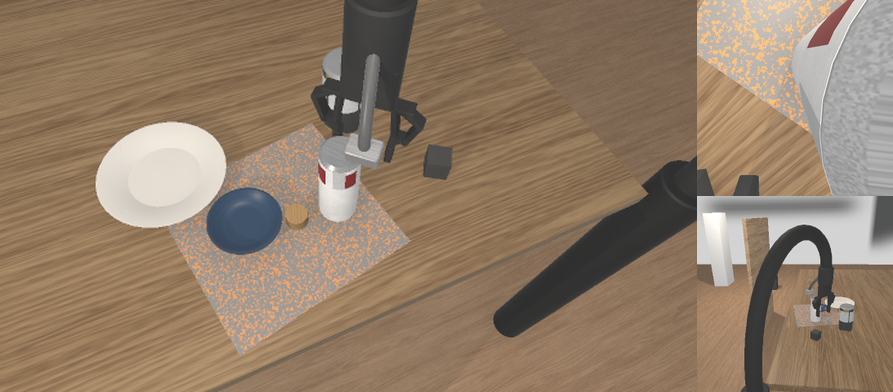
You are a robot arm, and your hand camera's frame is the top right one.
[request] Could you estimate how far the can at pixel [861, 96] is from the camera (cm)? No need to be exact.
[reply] Maybe 2cm.
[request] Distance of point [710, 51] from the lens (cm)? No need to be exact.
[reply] It's about 14cm away.
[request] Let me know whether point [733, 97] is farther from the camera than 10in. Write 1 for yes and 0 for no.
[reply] 0
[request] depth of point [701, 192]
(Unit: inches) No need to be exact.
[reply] Close to 6in.
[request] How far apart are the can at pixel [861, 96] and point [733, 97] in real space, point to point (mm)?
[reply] Roughly 146mm in a straight line.
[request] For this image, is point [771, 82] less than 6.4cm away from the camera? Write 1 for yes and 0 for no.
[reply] 0
